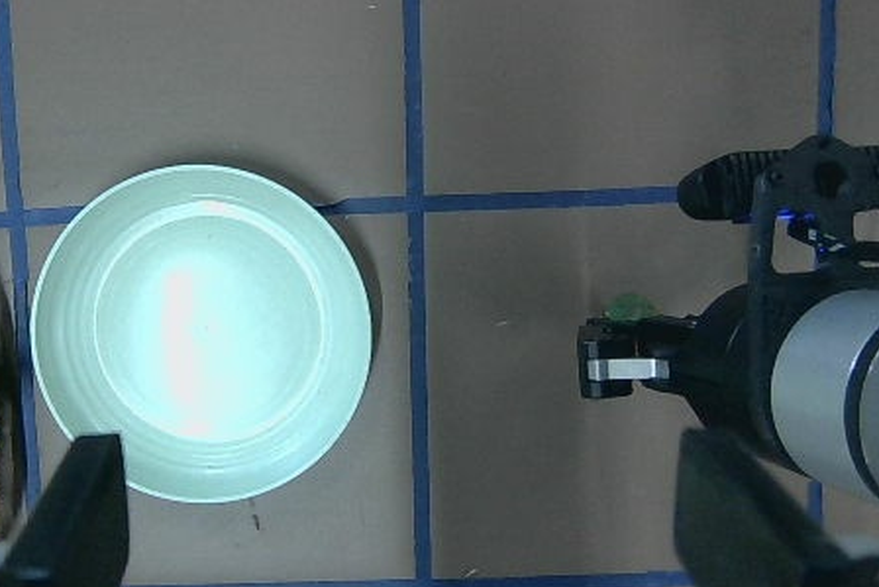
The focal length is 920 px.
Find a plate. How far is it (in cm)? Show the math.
Pixel: (203, 311)
Edge pixels: (68, 226), (338, 437)
Size in pixels = √((338 - 68)² + (437 - 226)²) = 343 px
True size ≈ 19.8 cm
Distance = focal length × true size / size in pixels = 920 × 19.8 / 343 = 53.1 cm
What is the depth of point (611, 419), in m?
0.553
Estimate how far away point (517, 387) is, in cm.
55.3
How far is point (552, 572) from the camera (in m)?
0.564
